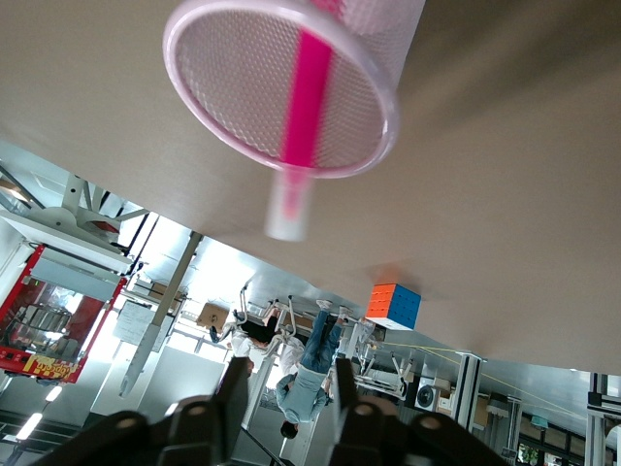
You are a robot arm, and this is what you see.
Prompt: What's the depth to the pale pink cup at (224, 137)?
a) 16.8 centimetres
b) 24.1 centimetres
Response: a

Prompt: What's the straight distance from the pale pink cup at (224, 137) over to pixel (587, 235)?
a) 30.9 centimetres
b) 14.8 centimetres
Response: a

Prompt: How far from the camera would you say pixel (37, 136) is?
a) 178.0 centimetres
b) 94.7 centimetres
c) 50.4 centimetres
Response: c

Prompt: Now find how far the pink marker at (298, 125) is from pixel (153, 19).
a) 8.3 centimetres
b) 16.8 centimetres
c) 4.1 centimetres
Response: b

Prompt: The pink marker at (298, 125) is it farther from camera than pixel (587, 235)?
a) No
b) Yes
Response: a

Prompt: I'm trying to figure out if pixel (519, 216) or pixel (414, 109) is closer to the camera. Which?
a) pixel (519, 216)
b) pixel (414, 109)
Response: b

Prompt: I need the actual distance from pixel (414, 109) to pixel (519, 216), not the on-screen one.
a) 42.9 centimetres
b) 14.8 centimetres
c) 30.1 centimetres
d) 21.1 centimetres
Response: b

